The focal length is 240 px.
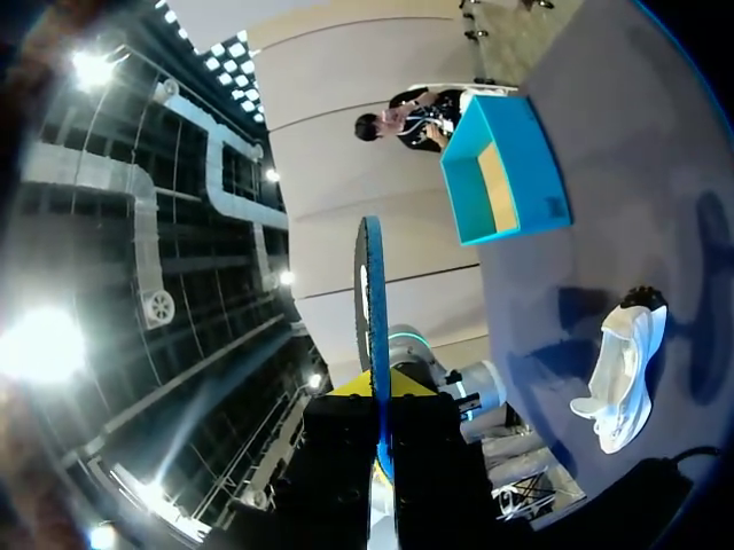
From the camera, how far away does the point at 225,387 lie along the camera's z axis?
390.5cm

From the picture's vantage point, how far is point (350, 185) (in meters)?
1.78

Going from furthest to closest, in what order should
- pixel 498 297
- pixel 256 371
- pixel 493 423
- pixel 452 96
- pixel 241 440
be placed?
pixel 256 371, pixel 241 440, pixel 493 423, pixel 452 96, pixel 498 297

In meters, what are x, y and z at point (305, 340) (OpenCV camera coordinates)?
(-2.272, 1.726, 6.662)

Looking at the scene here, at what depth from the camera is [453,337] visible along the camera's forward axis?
80.87 inches

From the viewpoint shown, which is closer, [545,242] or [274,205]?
[545,242]

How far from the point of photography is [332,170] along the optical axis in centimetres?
172.3

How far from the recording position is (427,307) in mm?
1856

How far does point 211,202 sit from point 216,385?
383.6cm

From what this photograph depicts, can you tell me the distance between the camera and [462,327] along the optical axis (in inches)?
78.35

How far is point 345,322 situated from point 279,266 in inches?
195.17

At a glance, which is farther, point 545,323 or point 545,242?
point 545,323

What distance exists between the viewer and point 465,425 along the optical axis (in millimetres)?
2168

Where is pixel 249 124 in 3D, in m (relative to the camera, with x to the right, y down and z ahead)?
(-3.455, -4.068, 4.534)

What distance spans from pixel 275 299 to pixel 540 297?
6609mm

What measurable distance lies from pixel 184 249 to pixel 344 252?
384.6 centimetres

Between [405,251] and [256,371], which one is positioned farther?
[256,371]

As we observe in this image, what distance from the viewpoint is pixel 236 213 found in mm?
4842

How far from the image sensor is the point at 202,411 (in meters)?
3.04

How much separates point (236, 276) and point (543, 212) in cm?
592.0

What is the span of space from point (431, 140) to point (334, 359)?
196.4 centimetres

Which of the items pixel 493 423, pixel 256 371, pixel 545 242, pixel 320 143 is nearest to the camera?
pixel 545 242

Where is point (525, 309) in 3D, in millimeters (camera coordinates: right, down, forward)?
(428, 85, 634)
